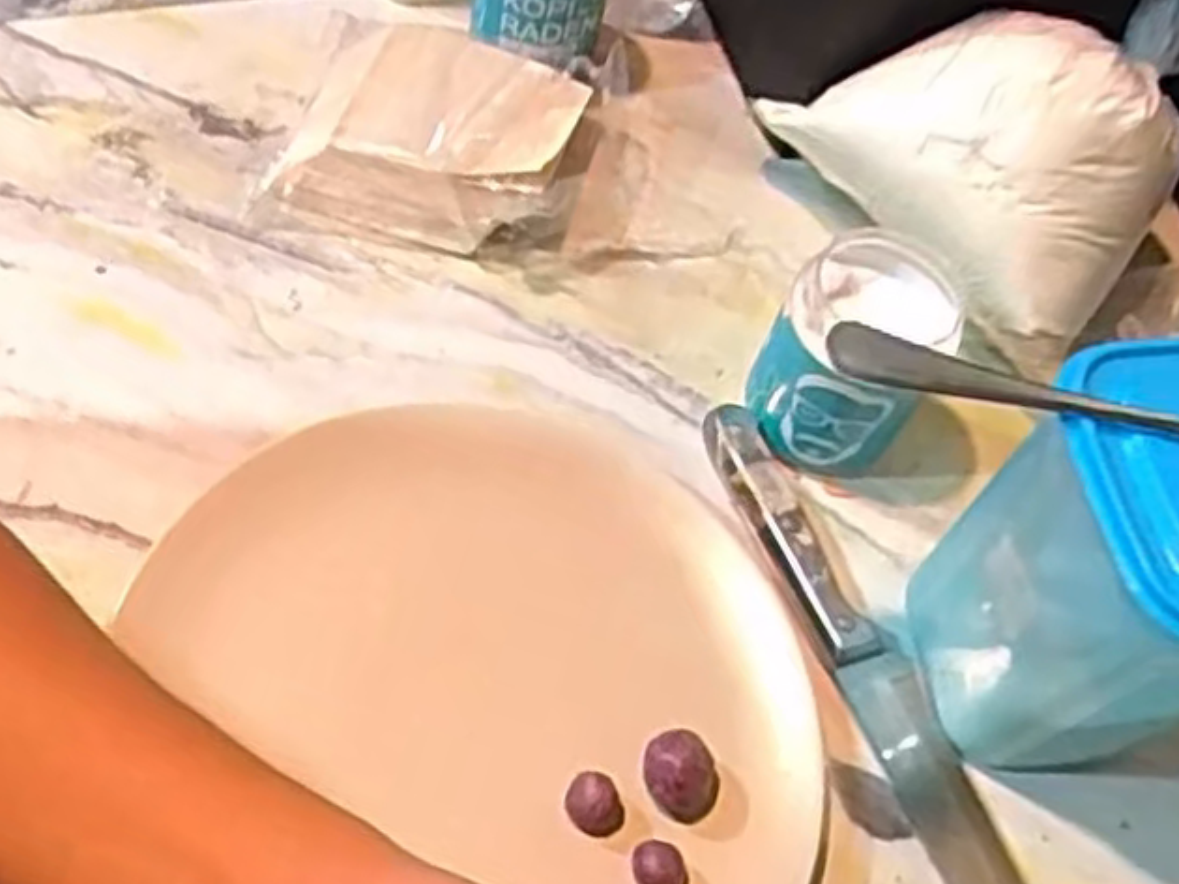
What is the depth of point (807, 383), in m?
0.467
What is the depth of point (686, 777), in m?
0.419
